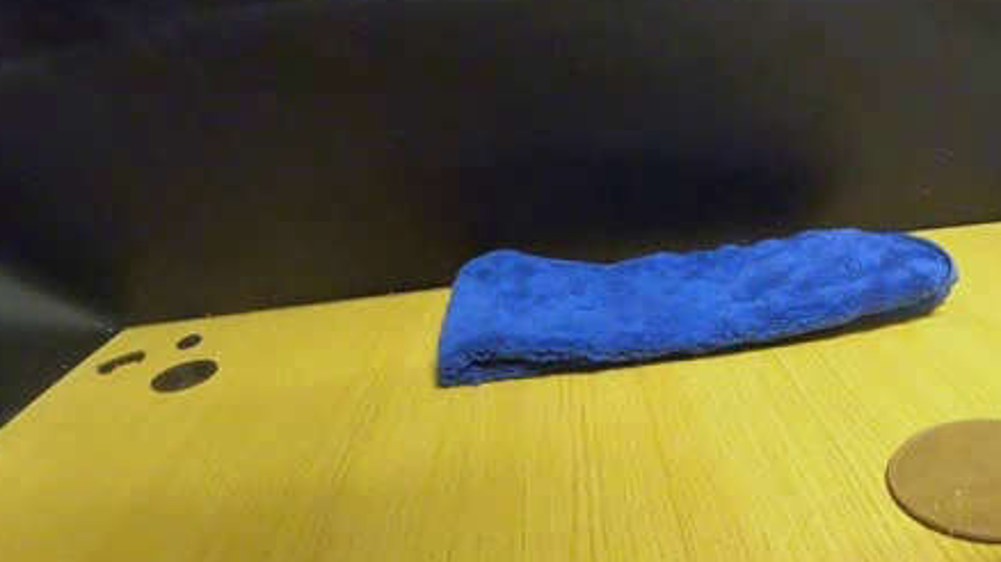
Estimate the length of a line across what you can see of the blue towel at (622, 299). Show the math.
Real size ≈ 35.0 cm
Edges: (445, 322), (948, 259)
Size in pixels = sqrt((948 - 445)^2 + (322 - 259)^2) = 507 px
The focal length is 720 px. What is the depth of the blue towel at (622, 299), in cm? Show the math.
Distance = focal length * real size / size in pixels = 720 * 35.0 / 507 = 49.7 cm
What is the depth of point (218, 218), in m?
0.515
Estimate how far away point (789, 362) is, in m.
0.421
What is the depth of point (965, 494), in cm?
27.6
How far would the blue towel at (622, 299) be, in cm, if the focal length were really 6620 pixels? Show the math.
Distance = focal length * real size / size in pixels = 6620 * 35.0 / 507 = 457.0 cm
